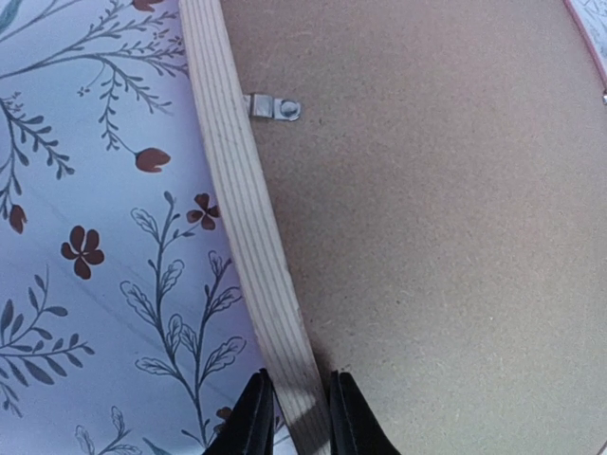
From this vantage point, how far off is pixel (410, 379)? Answer in centimetres.
From where the picture was taken, pixel (410, 379) is about 10.7 cm away.
Find which of pixel (554, 282) and pixel (218, 373) lies farther from the camera.
Between pixel (554, 282) and pixel (218, 373), the greater distance from the camera belongs to pixel (554, 282).
how far away is pixel (506, 272) from pixel (168, 30)
Answer in centimetres.
The vector from pixel (168, 30) to pixel (506, 272) has a length of 16.9 cm.
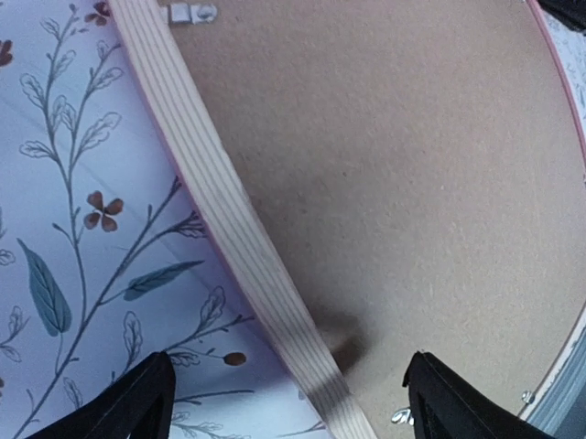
From this vantage point, how far off is pixel (50, 114)? Answer in centimetres.
From where the picture was taken, pixel (50, 114) is about 8.1 cm away.
Find which of pixel (352, 19) and pixel (106, 75) lies farther from the camera.
Between pixel (352, 19) and pixel (106, 75), the greater distance from the camera belongs to pixel (352, 19).
how far away is pixel (50, 114) from pixel (352, 19)
Answer in centimetres.
The vector from pixel (352, 19) to pixel (50, 114) has a length of 12.3 cm.
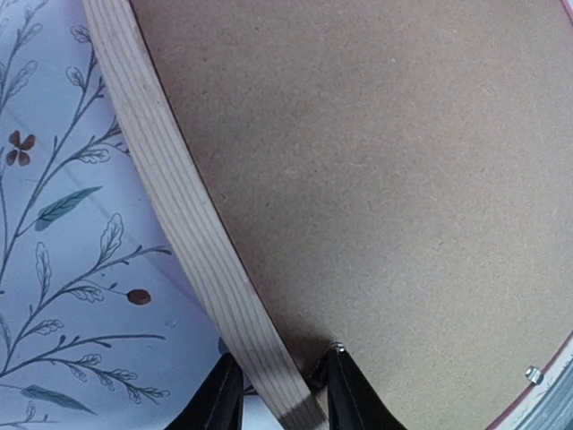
From this vantage point, how far off is pixel (420, 313)? Answer in centimetres.
From where the picture was taken, pixel (420, 313) is about 9.9 cm away.
how far away is pixel (420, 313) from pixel (372, 134)
Answer in centimetres.
The vector from pixel (372, 134) to pixel (420, 313) has a length of 6.6 cm.
